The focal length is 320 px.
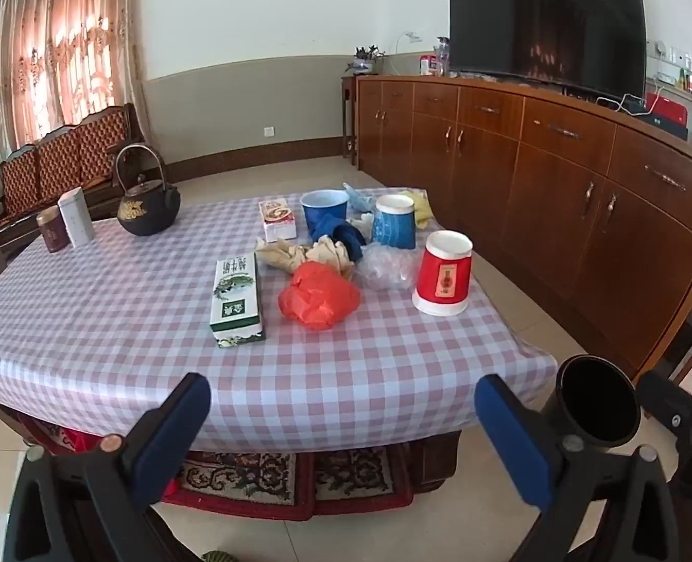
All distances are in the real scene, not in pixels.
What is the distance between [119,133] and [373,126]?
6.606ft

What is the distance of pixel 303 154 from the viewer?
271.5 cm

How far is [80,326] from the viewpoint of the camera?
335mm

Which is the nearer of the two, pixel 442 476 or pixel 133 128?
pixel 442 476

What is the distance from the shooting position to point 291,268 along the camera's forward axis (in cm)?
41.9

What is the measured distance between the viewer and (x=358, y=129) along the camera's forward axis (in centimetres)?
221.7

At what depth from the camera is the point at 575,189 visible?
77.5cm

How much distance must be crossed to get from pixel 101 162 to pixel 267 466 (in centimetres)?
263.3

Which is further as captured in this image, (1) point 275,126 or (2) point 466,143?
(1) point 275,126

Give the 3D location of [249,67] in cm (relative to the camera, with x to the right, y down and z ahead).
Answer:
(-79.5, -179.6, 209.9)

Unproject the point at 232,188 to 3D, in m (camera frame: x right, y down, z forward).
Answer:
(-0.837, -0.690, 2.164)

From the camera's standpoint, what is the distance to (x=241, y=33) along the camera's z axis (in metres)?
1.916

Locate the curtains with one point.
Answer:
(61, 44)

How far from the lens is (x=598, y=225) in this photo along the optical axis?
0.723m

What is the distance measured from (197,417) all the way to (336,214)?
0.447 m

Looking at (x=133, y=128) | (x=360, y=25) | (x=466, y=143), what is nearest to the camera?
(x=466, y=143)

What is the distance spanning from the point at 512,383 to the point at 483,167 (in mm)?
1120

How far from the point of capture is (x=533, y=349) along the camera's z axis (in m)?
0.317
